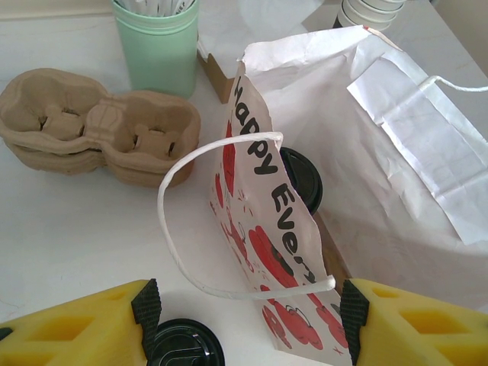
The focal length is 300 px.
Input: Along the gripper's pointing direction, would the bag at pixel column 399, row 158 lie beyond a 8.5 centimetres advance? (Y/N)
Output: Y
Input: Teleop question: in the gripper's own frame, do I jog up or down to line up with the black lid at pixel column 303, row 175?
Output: down
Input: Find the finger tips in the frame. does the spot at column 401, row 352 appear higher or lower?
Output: lower
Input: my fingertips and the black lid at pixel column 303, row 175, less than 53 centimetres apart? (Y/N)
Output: Y
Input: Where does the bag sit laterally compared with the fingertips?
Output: 12.1 centimetres to the right
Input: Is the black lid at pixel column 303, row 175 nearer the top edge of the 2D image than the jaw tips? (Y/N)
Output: Y
